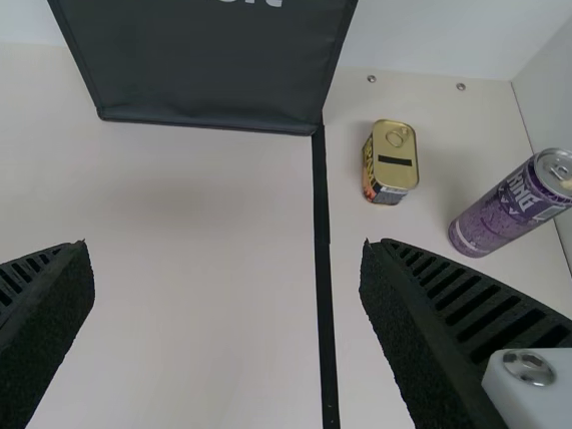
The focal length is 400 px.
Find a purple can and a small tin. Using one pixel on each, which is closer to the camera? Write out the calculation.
Purple can: at (510, 209), depth ~ 39.2 cm
Small tin: at (394, 161), depth ~ 47.9 cm
Depths: 39.2 < 47.9
Closer: purple can
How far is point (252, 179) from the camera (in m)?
0.506
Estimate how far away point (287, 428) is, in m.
0.388
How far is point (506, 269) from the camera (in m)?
0.480
